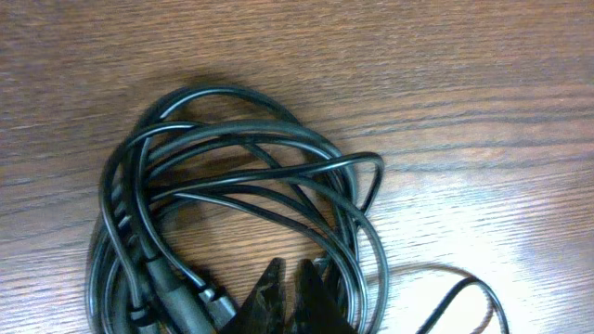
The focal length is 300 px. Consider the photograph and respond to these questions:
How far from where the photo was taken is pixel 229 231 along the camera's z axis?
122mm

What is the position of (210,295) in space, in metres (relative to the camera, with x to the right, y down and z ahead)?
(-0.034, 0.049, 0.116)

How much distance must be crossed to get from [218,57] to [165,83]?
0.86 inches

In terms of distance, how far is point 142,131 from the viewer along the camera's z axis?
98 millimetres

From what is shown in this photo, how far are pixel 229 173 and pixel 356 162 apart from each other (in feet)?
0.159

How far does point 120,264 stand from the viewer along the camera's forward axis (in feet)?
0.356

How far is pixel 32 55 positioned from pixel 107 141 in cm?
3.7

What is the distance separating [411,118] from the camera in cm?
13.0

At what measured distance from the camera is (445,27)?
5.04 inches

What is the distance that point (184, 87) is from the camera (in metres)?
0.109

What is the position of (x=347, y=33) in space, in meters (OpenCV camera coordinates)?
(0.020, -0.054, 0.121)

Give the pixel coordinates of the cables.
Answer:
(125, 233)

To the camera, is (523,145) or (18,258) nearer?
(18,258)

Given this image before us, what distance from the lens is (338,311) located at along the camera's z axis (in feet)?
0.210

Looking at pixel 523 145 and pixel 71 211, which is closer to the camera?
pixel 71 211

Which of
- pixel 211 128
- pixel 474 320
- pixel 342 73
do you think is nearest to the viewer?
pixel 211 128

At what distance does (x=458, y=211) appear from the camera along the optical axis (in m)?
0.140

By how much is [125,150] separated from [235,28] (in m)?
0.059
